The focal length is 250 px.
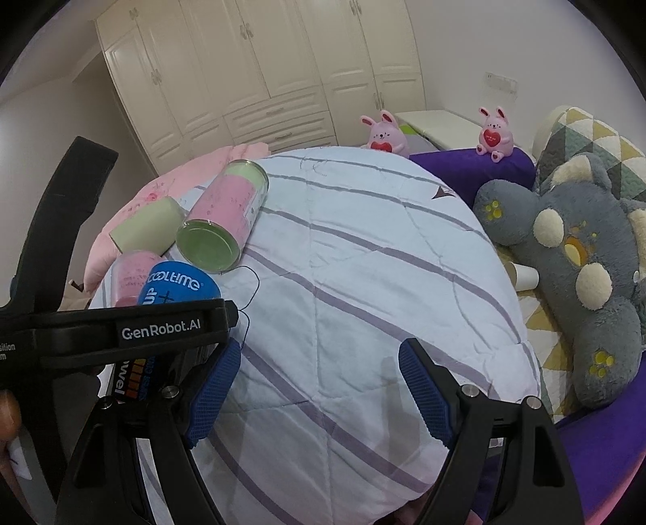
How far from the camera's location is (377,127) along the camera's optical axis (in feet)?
1.682

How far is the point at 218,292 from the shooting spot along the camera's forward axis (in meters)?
0.175

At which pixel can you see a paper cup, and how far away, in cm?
[525, 277], 41.9 cm

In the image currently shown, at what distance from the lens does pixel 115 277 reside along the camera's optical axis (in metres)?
0.185

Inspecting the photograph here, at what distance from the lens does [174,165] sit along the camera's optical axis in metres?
1.750

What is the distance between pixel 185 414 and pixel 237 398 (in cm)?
8.5

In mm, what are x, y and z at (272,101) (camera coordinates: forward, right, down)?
(1486, -345, -1294)

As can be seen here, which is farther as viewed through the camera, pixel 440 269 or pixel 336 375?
pixel 440 269

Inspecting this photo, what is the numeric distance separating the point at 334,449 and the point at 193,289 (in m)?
0.133

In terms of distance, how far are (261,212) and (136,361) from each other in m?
0.221

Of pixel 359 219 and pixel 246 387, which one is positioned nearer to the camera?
pixel 246 387

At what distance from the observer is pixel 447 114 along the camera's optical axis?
117.0cm

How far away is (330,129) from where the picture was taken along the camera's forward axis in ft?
5.500

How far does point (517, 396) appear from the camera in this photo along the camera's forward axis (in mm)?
103

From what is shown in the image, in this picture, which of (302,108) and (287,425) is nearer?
(287,425)

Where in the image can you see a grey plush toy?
(565,258)

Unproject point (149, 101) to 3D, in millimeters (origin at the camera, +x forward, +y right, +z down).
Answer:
(1271, -1361, -1416)

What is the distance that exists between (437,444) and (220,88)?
209.3 cm

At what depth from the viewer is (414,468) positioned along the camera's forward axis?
0.297ft
